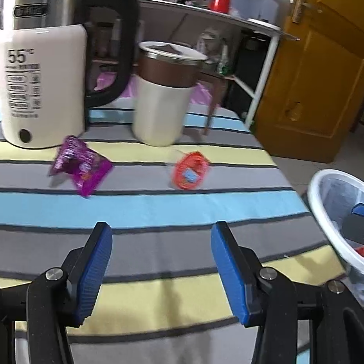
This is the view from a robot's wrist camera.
The true width of the round red wrapper @ column 189, row 170 is 2 inches.
For the cream-and-brown jug @ column 165, row 98 versus the wooden door @ column 334, row 27, closer to the camera is the cream-and-brown jug.
A string stretched from the white kettle @ column 40, row 78 to the round red wrapper @ column 189, row 170 would measure 8 inches.
From where the picture was taken, the white kettle @ column 40, row 78 is about 10 inches away.
